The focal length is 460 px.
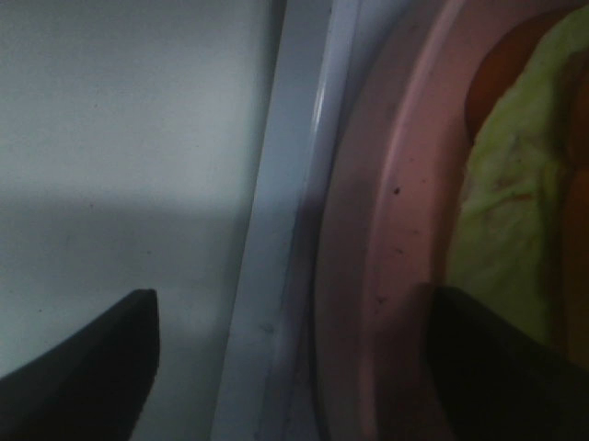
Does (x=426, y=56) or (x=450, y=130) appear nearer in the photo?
(x=426, y=56)

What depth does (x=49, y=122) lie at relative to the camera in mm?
132

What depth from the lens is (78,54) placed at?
0.133 metres

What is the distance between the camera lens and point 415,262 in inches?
4.98

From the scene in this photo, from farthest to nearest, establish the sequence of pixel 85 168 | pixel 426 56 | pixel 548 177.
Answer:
pixel 85 168
pixel 548 177
pixel 426 56

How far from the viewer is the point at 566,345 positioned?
0.406ft

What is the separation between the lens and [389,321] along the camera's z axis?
0.404ft

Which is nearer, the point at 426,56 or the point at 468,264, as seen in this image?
the point at 426,56

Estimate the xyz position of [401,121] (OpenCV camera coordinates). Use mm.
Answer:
(20, -15, 84)

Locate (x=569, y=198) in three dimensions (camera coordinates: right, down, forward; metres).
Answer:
(0.067, -0.001, 0.114)

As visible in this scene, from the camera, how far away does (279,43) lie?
0.163 m

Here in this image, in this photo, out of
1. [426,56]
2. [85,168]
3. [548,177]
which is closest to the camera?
[426,56]

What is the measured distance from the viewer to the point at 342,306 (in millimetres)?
91

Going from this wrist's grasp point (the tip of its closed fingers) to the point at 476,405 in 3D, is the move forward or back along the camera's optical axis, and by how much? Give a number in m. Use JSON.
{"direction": "back", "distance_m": 0.024}

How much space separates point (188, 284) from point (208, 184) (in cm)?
3.5

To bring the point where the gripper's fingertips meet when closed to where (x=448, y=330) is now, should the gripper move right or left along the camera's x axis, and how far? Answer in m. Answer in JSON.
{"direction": "right", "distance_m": 0.036}

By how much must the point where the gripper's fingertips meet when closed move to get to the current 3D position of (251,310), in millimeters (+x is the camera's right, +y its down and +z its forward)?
(-13, 1, 14)

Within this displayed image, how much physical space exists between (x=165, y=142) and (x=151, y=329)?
6.2 cm

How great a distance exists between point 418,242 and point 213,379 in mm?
91

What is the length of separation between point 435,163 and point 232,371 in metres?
0.086

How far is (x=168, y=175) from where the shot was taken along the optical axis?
150 millimetres

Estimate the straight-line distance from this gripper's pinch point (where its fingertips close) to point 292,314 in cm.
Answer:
0.3

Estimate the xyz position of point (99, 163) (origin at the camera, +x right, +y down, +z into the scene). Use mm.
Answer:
(-58, -12, 139)

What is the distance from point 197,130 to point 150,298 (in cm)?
6.3

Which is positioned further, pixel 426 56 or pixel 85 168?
pixel 85 168

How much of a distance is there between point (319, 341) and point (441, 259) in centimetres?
4.9

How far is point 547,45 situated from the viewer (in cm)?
11.7
